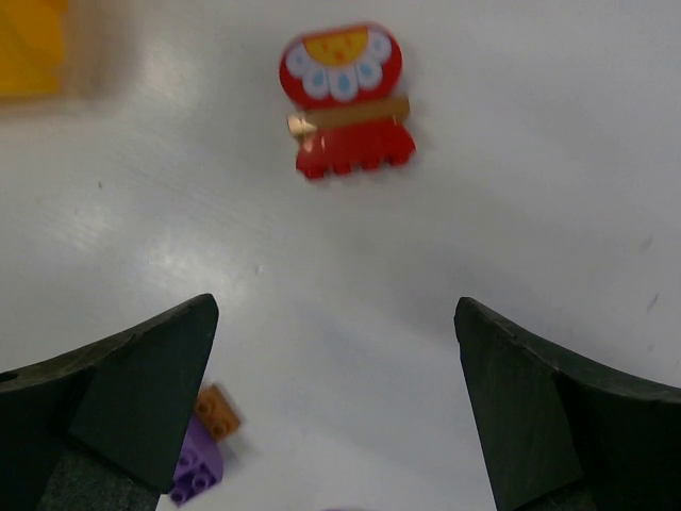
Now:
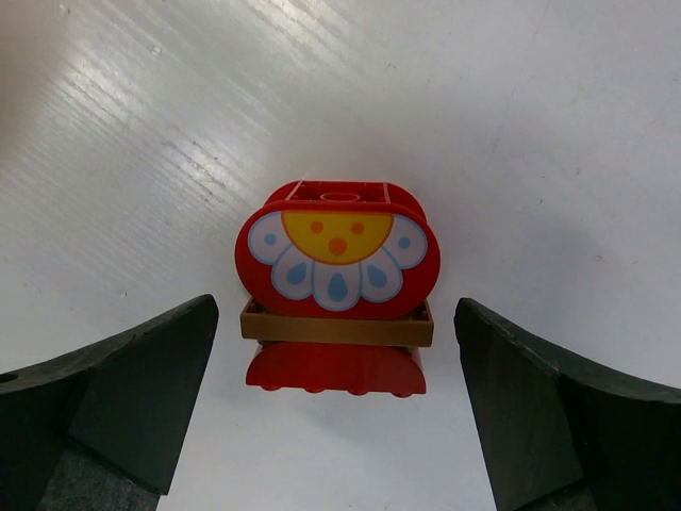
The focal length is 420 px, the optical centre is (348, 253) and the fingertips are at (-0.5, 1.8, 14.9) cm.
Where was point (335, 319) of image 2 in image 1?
[346, 107]
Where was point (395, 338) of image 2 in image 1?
[385, 112]
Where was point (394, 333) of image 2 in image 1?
[384, 109]
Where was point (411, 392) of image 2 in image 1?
[404, 153]
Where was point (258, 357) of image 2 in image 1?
[302, 148]
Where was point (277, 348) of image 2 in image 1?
[313, 138]
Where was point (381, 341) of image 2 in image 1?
[377, 117]
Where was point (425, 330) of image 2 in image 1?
[403, 103]
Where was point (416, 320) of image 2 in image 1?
[396, 102]
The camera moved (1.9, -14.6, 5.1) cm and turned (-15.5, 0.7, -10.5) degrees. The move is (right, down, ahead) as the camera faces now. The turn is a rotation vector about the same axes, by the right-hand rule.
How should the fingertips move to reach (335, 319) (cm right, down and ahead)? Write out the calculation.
Same point in image 1: (346, 107)
Lens distortion: small
Without the rotation = (346, 107) rotated by (15.5, -0.7, 10.5) degrees = (382, -35)
Disparity in y = -35 − 319 = -354 px
Pixels from centre = -35 − 253 = -288 px
Depth = (focal length × move down − pixels from centre × move ahead) / disparity = (420 × (-14.6) − (-288) × 5.1) / (-354) = (-6132 − (-1468.8)) / (-354) = -4663.2 / (-354) = 13.2 cm
Right of the camera = (x − centre x) × depth / focal length = (335 − 348) × 13.2 / 420 = -0.4 cm
Down from the camera = (y − centre y) × depth / focal length = (319 − 253) × 13.2 / 420 = 2.1 cm
Offset = (right, down, depth) − fingertips = (-0.4, 2.1, 13.2) − (-0.5, 1.8, 14.9) = (0.1, 0.3, -1.7) cm
Between the fingers? maybe
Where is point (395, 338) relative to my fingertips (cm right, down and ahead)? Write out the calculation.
Same point in image 1: (385, 112)
Lens distortion: small
Without the rotation = (385, 112) rotated by (15.5, -0.7, 10.5) degrees = (425, -19)
Disparity in y = -19 − 338 = -357 px
Pixels from centre = -19 − 253 = -272 px
Depth = (focal length × move down − pixels from centre × move ahead) / disparity = (420 × (-14.6) − (-272) × 5.1) / (-357) = (-6132 − (-1387.2)) / (-357) = -4744.8 / (-357) = 13.3 cm
Right of the camera = (x − centre x) × depth / focal length = (395 − 348) × 13.3 / 420 = 1.5 cm
Down from the camera = (y − centre y) × depth / focal length = (338 − 253) × 13.3 / 420 = 2.7 cm
Offset = (right, down, depth) − fingertips = (1.5, 2.7, 13.3) − (-0.5, 1.8, 14.9) = (2.0, 0.9, -1.6) cm
Between the fingers? maybe
